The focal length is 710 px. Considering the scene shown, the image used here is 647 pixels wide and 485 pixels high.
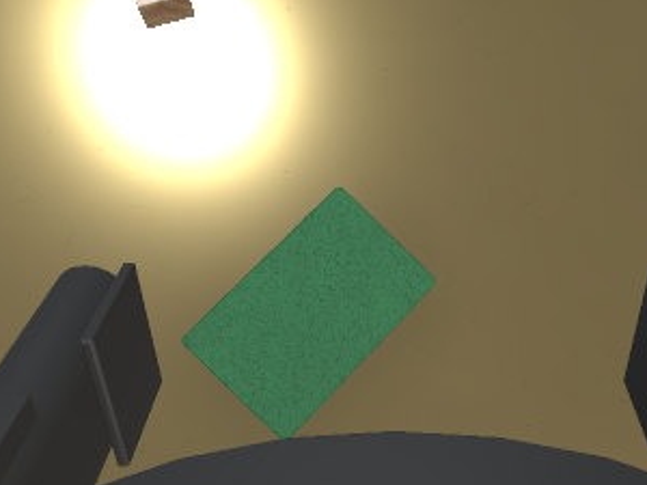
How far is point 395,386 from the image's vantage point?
1.294 feet

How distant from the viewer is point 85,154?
40.4cm

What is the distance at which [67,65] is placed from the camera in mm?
410

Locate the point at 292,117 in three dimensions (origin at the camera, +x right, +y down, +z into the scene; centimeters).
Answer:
(-1.7, -7.2, 41.2)

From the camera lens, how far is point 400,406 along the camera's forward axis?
393 millimetres

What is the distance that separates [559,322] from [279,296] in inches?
6.47

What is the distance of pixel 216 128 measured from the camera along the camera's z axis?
40.9 cm

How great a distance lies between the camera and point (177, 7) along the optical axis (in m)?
0.400

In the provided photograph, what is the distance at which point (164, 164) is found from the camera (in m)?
0.405

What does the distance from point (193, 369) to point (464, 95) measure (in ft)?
0.723

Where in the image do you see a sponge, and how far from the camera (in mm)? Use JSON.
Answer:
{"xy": [309, 313], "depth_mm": 369}

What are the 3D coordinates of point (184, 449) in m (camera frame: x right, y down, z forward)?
(-0.072, 0.109, 0.386)

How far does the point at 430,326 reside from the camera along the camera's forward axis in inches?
15.73
